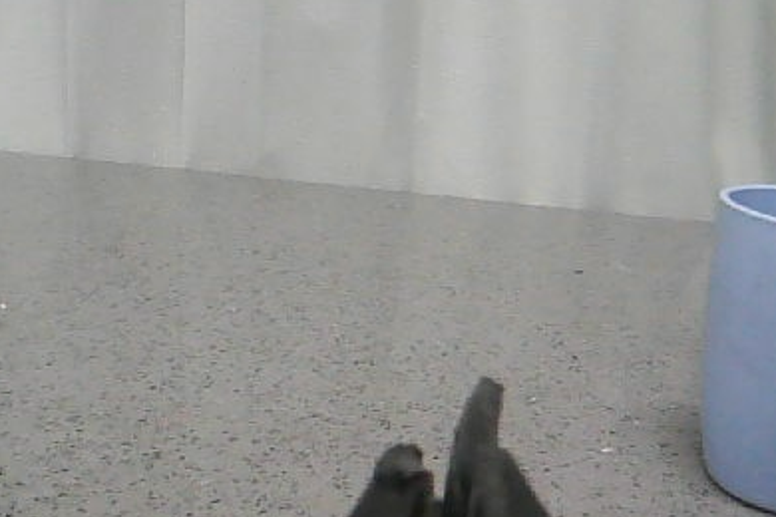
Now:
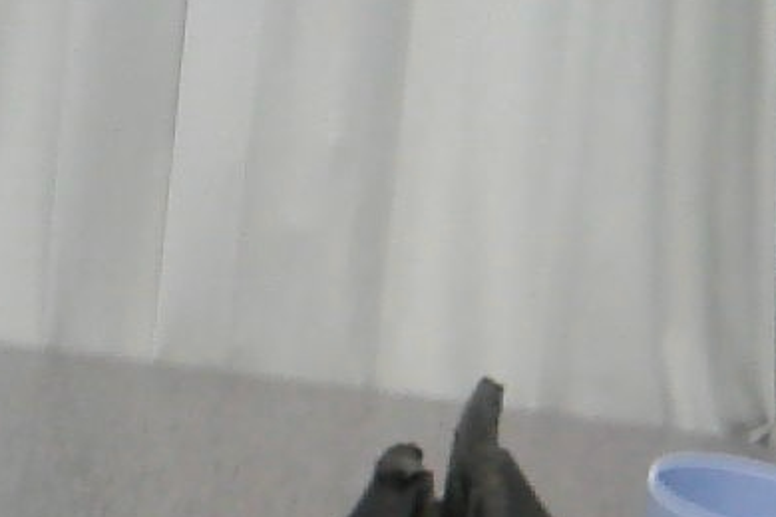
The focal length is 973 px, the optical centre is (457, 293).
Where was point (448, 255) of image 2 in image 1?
[484, 44]
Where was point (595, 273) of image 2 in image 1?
[643, 57]
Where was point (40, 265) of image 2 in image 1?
[58, 71]
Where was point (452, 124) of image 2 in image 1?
out of view
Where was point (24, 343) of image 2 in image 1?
[51, 155]
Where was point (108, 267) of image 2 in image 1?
[128, 71]
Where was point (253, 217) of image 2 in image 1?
[275, 10]
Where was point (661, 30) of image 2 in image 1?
out of view
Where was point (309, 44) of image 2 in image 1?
out of view
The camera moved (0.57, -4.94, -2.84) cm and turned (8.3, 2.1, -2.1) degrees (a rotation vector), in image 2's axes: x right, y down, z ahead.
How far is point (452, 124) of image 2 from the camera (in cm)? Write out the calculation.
Same point in image 1: out of view, so can't triangulate
Depth by eye ≈ 78.5 cm
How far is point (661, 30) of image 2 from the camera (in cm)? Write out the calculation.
Same point in image 1: out of view, so can't triangulate
Depth by eye ≈ 77.2 cm
